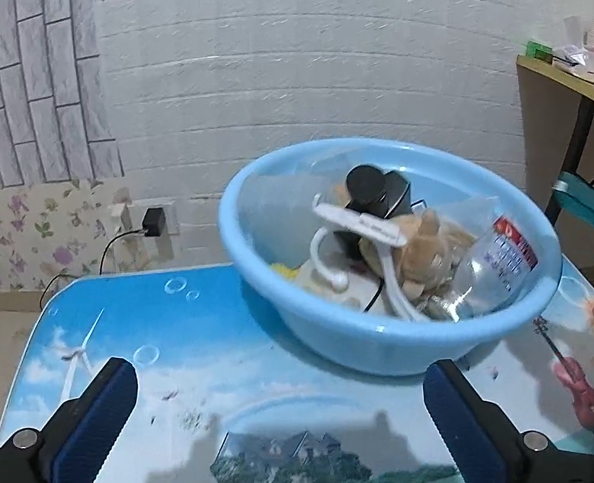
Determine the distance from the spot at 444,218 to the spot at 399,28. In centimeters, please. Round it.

52 cm

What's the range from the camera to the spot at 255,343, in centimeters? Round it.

27 cm

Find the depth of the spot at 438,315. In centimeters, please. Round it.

20 cm

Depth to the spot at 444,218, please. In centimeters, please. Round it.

29 cm

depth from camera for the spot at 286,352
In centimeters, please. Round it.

26 cm

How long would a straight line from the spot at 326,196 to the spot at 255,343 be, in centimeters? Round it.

13 cm

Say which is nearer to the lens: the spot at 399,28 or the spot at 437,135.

The spot at 399,28

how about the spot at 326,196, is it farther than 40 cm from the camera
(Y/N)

N

